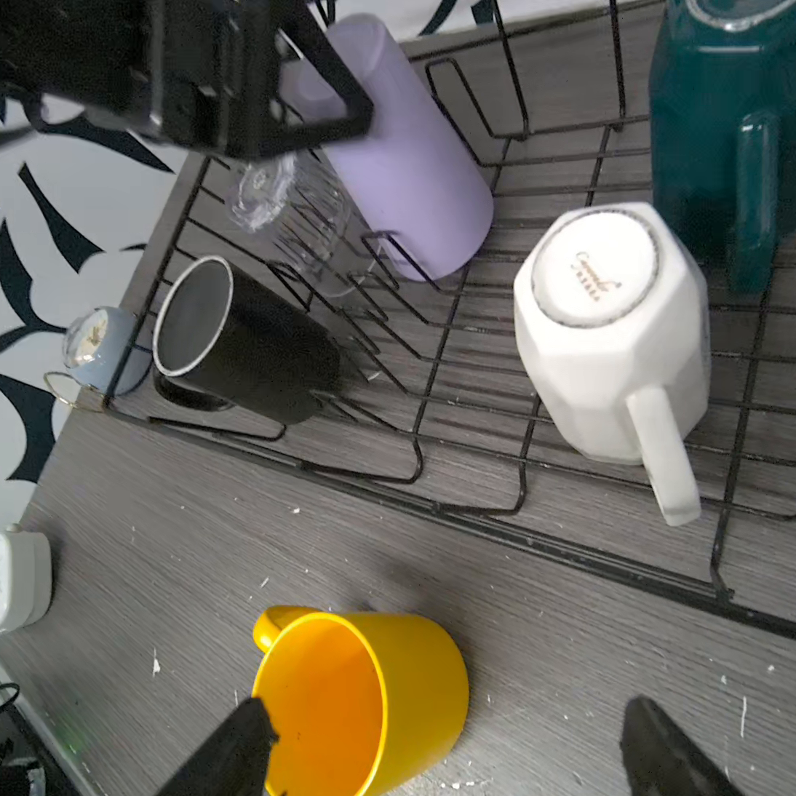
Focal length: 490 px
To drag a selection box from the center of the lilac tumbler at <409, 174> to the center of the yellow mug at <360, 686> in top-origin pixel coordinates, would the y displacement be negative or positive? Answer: Positive
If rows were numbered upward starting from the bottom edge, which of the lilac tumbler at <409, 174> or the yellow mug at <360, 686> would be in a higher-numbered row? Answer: The lilac tumbler
